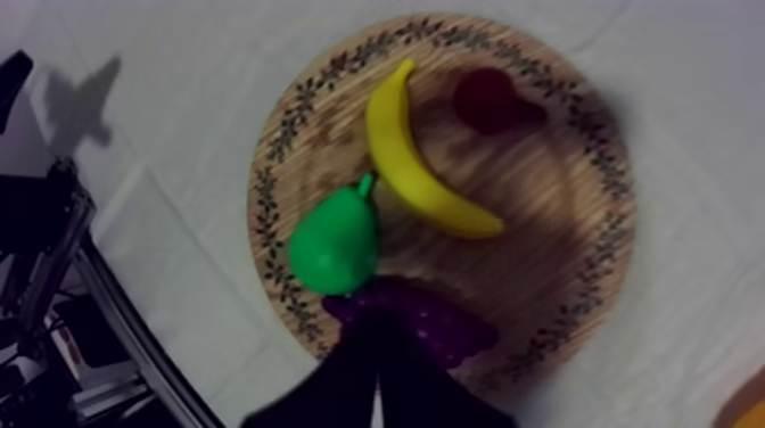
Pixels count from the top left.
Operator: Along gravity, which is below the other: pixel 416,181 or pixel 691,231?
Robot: pixel 691,231
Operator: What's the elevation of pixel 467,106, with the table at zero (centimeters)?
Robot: 3.2 cm
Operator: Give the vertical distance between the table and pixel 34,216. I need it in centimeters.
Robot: 6.8 cm
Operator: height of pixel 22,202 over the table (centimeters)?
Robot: 8.6 cm
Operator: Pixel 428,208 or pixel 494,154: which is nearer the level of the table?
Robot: pixel 494,154
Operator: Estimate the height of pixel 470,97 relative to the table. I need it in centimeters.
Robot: 3.6 cm
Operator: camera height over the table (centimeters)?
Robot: 33.5 cm
